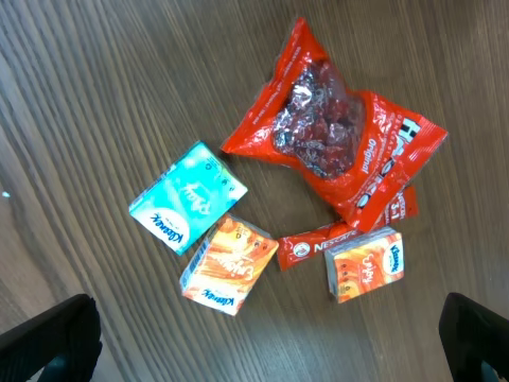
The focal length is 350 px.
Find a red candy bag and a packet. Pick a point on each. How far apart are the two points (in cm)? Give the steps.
Red candy bag: at (329, 131), depth ≈ 26.6 cm
Packet: at (238, 248), depth ≈ 27.6 cm
Gap across the image ≈ 11.7 cm
Depth gap = 27.6 - 26.6 = 1.0 cm
Distance = sqrt(gap across the image^2 + depth gap^2) = sqrt(11.7^2 + 1.0^2) = 11.7 cm
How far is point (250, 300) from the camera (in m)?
0.32
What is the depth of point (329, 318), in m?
0.36
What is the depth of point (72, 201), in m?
0.26
